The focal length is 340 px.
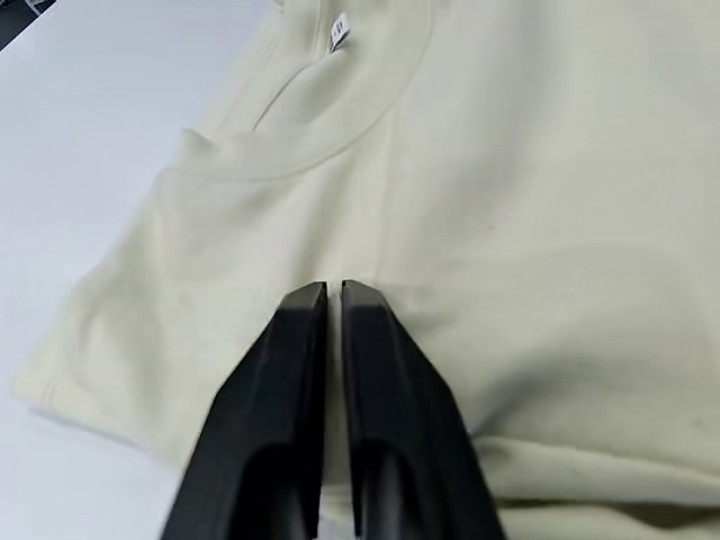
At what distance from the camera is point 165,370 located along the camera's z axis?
0.10 meters

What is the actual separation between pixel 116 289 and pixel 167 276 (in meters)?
0.02

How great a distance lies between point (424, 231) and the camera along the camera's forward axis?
9.5 centimetres

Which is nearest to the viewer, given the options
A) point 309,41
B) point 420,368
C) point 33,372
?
point 420,368

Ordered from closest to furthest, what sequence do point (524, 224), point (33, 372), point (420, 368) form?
point (420, 368)
point (524, 224)
point (33, 372)

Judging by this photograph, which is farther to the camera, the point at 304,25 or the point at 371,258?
the point at 304,25

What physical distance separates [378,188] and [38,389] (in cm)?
13.6

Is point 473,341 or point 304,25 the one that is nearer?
point 473,341

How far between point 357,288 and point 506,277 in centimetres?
3.6

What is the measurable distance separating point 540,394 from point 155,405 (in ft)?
0.33

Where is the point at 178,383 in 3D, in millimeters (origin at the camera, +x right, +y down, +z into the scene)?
(-54, 29, 101)

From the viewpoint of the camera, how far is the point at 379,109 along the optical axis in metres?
0.13

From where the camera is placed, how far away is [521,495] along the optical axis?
6.3cm

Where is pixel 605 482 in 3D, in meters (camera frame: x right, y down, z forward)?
(0.045, 0.036, 0.062)

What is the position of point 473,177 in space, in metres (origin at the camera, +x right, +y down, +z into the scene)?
(0.031, -0.031, 0.096)

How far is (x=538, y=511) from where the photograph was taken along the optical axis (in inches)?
2.43

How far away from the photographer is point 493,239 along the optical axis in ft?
0.29

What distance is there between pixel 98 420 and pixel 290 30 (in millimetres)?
201

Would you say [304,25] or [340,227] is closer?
[340,227]

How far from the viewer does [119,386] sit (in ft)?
0.35

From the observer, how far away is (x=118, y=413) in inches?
4.06

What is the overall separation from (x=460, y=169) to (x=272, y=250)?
6.4 centimetres

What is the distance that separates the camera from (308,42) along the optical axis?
175 mm
